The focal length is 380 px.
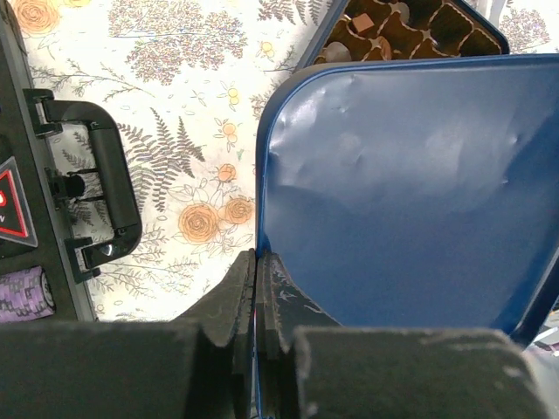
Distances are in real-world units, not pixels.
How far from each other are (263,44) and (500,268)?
304mm

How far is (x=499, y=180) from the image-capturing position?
0.169m

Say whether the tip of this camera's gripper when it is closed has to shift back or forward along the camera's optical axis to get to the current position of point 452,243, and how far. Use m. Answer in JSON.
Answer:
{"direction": "forward", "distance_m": 0.027}

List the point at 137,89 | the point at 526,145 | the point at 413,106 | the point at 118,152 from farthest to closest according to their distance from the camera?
the point at 137,89, the point at 118,152, the point at 526,145, the point at 413,106

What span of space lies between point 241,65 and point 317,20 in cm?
9.9

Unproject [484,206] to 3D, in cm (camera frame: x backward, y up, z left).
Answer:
(-17.3, 0.1, -9.3)

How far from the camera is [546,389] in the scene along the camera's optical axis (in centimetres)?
49.9

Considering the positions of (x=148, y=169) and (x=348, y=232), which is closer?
(x=348, y=232)

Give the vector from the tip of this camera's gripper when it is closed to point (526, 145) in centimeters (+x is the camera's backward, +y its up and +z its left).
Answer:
(-1.8, 4.8, -11.5)

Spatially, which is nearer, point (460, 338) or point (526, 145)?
point (460, 338)

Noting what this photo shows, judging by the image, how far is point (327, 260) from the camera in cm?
15.5

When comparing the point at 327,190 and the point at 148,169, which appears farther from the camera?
the point at 148,169

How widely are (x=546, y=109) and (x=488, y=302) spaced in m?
0.104

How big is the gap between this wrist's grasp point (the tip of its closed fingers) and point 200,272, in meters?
0.236

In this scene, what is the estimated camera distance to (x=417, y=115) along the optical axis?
0.140 meters

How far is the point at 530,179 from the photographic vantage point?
17.6 cm

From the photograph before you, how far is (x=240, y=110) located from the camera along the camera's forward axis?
380 mm

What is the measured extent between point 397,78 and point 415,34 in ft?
1.001

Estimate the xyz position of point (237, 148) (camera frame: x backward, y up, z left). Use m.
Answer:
(-0.379, 0.061, 0.043)

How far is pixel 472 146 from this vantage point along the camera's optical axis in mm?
156

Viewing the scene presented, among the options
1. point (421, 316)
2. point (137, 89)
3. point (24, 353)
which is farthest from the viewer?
point (137, 89)

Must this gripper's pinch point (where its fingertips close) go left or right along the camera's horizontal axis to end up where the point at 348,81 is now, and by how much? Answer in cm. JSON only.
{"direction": "right", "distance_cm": 3.1}

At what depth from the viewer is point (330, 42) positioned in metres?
0.372

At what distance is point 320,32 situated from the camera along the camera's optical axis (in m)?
0.365

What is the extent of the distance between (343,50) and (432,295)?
0.915 ft

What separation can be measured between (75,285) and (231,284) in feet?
0.814

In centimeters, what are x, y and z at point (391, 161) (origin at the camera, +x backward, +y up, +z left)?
(-14.4, 1.8, -4.2)
